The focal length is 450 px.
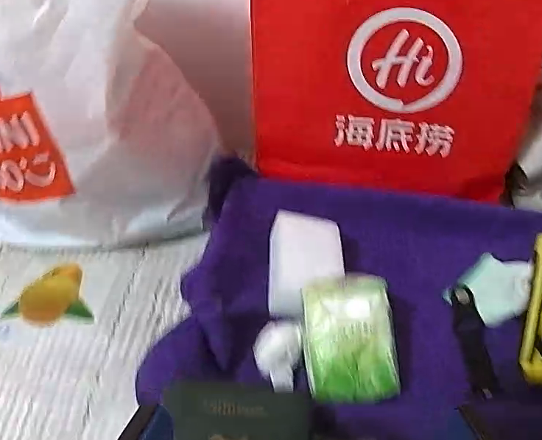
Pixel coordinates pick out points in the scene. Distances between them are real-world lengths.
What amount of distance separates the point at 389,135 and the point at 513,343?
7.48 inches

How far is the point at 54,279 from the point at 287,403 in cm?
24.2

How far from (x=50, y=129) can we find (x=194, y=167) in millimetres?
128

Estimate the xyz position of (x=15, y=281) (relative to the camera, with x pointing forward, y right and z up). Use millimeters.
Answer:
(351, -226, -45)

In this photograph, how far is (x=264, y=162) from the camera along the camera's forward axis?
389 millimetres

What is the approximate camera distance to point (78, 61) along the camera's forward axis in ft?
0.809

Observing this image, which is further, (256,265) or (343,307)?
(256,265)

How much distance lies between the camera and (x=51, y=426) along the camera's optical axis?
0.254 meters

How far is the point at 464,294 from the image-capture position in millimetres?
320

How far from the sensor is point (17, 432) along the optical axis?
0.249 m

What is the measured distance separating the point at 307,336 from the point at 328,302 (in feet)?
0.081

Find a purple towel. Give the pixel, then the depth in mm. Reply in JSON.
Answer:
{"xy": [390, 238], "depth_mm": 375}

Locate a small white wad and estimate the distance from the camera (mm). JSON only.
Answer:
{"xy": [277, 350], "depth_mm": 275}

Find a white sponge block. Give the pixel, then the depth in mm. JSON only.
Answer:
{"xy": [305, 253], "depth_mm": 320}

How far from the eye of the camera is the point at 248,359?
0.949 feet

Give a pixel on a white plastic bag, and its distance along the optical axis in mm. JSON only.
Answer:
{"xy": [51, 62], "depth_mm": 242}

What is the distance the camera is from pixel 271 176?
39.4cm

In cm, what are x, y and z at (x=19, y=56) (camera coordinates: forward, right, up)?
(23.6, -15.4, 10.6)

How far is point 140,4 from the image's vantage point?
272mm

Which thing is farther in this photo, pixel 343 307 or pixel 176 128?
pixel 176 128

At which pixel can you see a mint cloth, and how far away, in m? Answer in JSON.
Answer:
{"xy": [497, 286], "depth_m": 0.319}

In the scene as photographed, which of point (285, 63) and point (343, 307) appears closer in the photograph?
point (343, 307)

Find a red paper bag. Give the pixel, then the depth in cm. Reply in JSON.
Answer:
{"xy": [398, 47], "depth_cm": 30.4}
